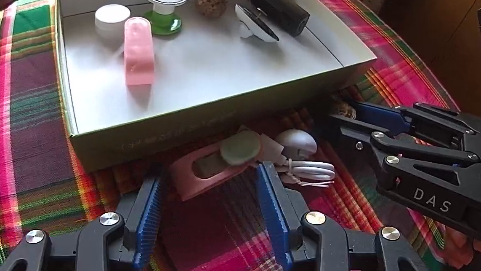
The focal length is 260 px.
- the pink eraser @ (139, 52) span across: 1.8 centimetres.
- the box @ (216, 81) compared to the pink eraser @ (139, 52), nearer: The pink eraser.
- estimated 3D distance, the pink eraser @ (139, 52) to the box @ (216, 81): 5.8 centimetres.
